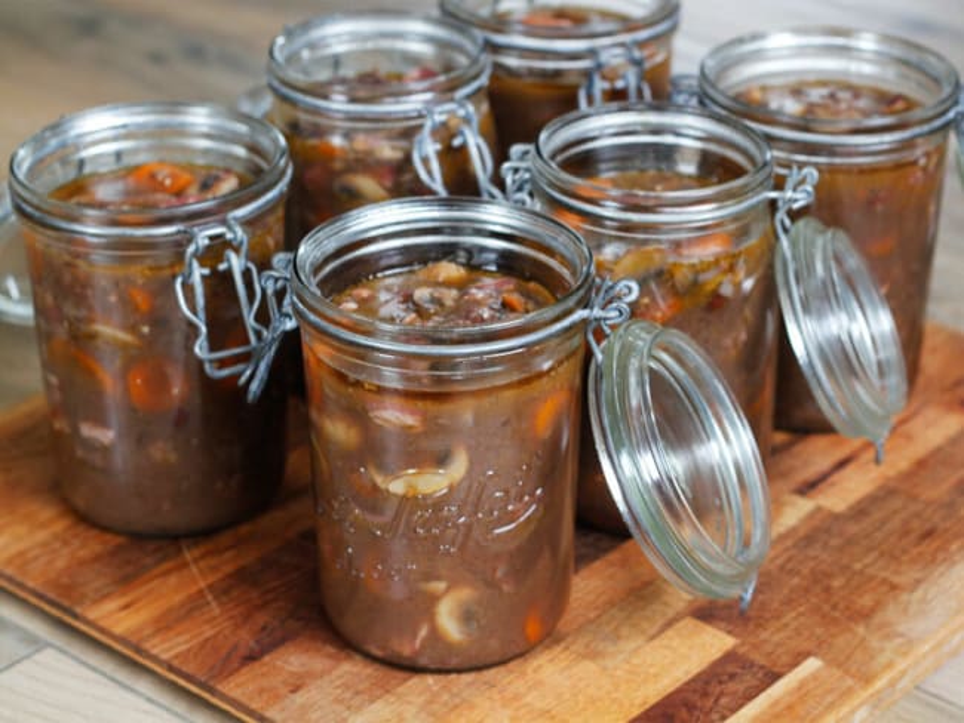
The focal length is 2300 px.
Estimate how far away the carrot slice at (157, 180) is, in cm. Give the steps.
Edge pixels: (129, 170), (192, 184)
Actual size: about 2.8 cm
Size in the image = sqrt((192 - 129)^2 + (184 - 170)^2) = 65 px
Distance from the camera = focal length * actual size / size in the image = 2300 * 2.8 / 65 = 99.1 cm
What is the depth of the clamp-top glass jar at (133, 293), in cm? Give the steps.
Edge pixels: (149, 103), (149, 534)
Actual size: about 18.0 cm
Size in the image = 534 - 103 = 431 px
Distance from the camera = focal length * actual size / size in the image = 2300 * 18.0 / 431 = 96.1 cm
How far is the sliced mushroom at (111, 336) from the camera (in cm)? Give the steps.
Edge pixels: (81, 327), (141, 342)
Actual size: about 2.5 cm
Size in the image = sqrt((141 - 81)^2 + (342 - 327)^2) = 62 px
Distance from the camera = focal length * actual size / size in the image = 2300 * 2.5 / 62 = 92.7 cm
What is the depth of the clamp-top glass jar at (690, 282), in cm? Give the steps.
Edge pixels: (537, 136), (623, 530)
Actual size: about 16.9 cm
Size in the image = sqrt((623 - 537)^2 + (530 - 136)^2) = 403 px
Distance from the camera = focal length * actual size / size in the image = 2300 * 16.9 / 403 = 96.5 cm
